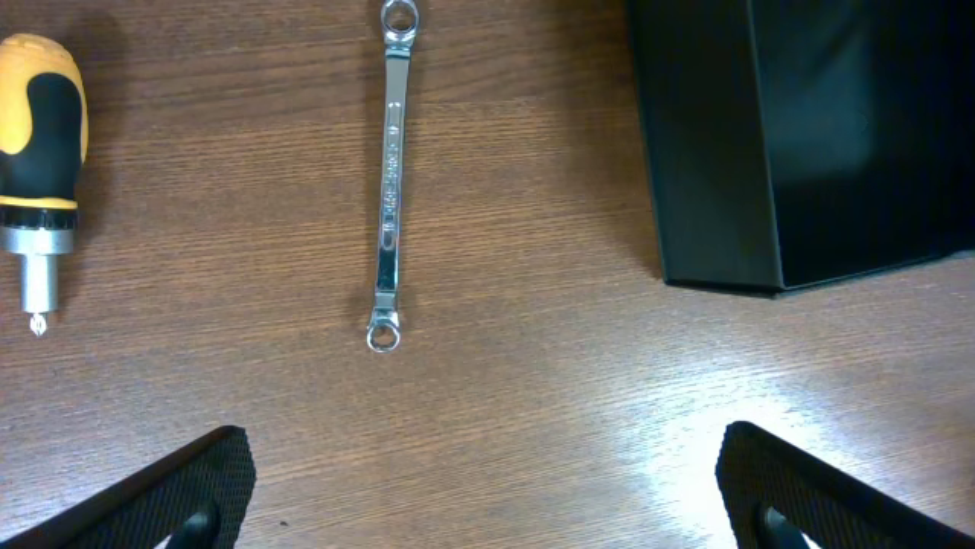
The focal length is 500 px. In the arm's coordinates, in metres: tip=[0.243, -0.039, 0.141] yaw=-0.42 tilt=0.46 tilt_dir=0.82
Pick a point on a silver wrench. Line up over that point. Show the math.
Silver wrench: at (387, 330)
Spot straight below the gripper: (437, 335)
Offset right in the image ≈ -0.025 m
Offset up in the image ≈ 0.002 m
Image right, in the arm's axes = (cos(yaw), sin(yaw)) = (cos(-0.42), sin(-0.42)) = (0.913, -0.408)
Image up, in the arm's axes = (-sin(yaw), cos(yaw)) = (0.408, 0.913)
Move = offset right × image right + offset up × image up = -0.025 × (0.913, -0.408) + 0.002 × (0.408, 0.913) = (-0.022, 0.012) m
Goal = tip + move = (0.243, -0.039) + (-0.022, 0.012) = (0.221, -0.027) m
Length of the move = √((-0.022)² + 0.012²) = 0.025 m
Lined up before the move (within 0.02 m)? 0.025 ≥ 0.02, so no
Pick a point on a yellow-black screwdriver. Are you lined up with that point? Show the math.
Yellow-black screwdriver: at (41, 92)
Spot straight below the gripper: (437, 335)
Offset right in the image ≈ -0.155 m
Offset up in the image ≈ 0.099 m
Image right, in the arm's axes = (cos(yaw), sin(yaw)) = (cos(-0.42), sin(-0.42)) = (0.913, -0.408)
Image up, in the arm's axes = (-sin(yaw), cos(yaw)) = (0.408, 0.913)
Move = offset right × image right + offset up × image up = -0.155 × (0.913, -0.408) + 0.099 × (0.408, 0.913) = (-0.101, 0.154) m
Goal = tip + move = (0.243, -0.039) + (-0.101, 0.154) = (0.142, 0.115) m
Length of the move = √((-0.101)² + 0.154²) = 0.184 m
Lined up (within 0.02 m)? 0.184 ≥ 0.02, so no
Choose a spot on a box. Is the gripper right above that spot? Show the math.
Box: at (808, 93)
Spot straight below the gripper: (437, 335)
Offset right in the image ≈ 0.206 m
Offset up in the image ≈ 0.134 m
Image right, in the arm's axes = (cos(yaw), sin(yaw)) = (cos(-0.42), sin(-0.42)) = (0.913, -0.408)
Image up, in the arm's axes = (-sin(yaw), cos(yaw)) = (0.408, 0.913)
Move = offset right × image right + offset up × image up = 0.206 × (0.913, -0.408) + 0.134 × (0.408, 0.913) = (0.243, 0.038) m
Goal = tip + move = (0.243, -0.039) + (0.243, 0.038) = (0.486, -0.001) m
Length of the move = √(0.243² + 0.038²) = 0.246 m
Lined up (within 0.02 m)? 0.246 ≥ 0.02, so no
